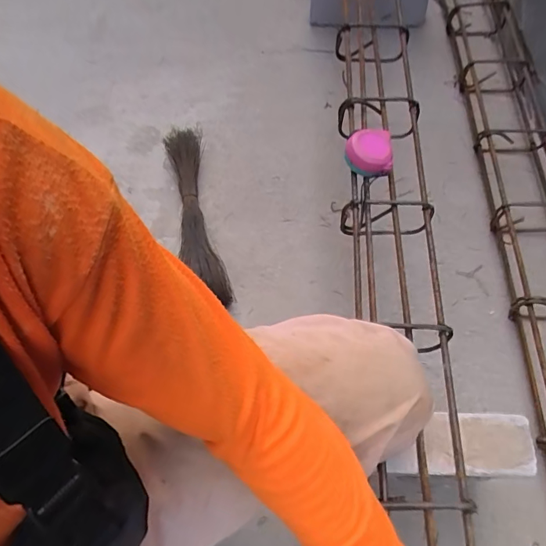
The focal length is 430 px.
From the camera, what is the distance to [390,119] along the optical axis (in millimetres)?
833

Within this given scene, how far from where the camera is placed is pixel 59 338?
23.1 cm

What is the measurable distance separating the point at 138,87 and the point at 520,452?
1.137 meters

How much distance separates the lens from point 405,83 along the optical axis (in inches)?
40.49

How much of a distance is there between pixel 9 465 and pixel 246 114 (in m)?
0.995

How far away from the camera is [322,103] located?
1126 millimetres

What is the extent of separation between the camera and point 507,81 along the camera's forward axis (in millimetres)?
1014

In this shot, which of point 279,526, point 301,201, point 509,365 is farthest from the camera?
point 301,201

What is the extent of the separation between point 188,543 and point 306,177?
2.450ft

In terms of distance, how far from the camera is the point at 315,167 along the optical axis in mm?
986

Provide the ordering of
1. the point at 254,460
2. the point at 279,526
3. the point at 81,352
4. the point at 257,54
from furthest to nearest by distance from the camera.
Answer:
the point at 257,54, the point at 279,526, the point at 254,460, the point at 81,352

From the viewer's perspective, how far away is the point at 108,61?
116.8cm

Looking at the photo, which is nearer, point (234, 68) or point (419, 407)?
point (419, 407)

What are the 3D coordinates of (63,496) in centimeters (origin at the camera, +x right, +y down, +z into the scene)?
(-11.4, 12.1, 23.4)

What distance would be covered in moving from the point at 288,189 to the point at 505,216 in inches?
17.92

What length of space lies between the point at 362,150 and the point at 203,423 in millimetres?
525

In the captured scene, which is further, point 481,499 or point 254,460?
point 481,499

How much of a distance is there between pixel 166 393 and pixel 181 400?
0.044 ft

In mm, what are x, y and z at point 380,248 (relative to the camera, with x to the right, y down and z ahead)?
(207, -47, 835)

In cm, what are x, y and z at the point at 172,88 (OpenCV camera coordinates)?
(-26.9, -49.5, 115.9)

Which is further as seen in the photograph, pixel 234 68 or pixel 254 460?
pixel 234 68

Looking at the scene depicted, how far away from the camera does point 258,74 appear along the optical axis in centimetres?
104.9

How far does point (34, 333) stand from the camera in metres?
0.212
